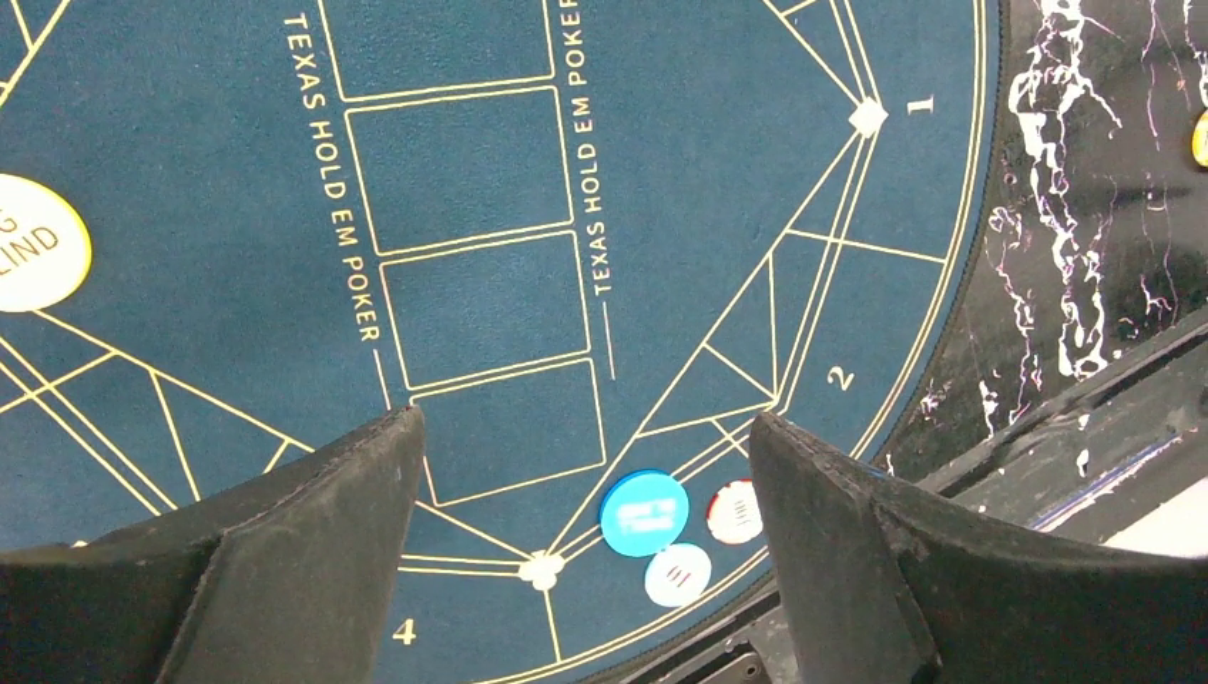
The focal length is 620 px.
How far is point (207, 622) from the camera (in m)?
0.067
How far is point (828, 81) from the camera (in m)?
0.302
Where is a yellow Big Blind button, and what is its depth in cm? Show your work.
Position in the image: (43, 234)
Endpoints: (45, 188), (45, 307)
Size in the image = 307 - 188 = 119 px
Actual size ~ 4.5 cm
Depth = focal length * actual size / size in the image = 620 * 4.5 / 119 = 23.4 cm
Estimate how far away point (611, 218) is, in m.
0.291
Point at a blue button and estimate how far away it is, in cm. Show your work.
Position in the image: (643, 512)
Endpoints: (601, 513), (688, 513)
Size in the image = 688 - 601 = 87 px
Actual size ~ 5.0 cm
Depth = focal length * actual size / size in the image = 620 * 5.0 / 87 = 35.6 cm
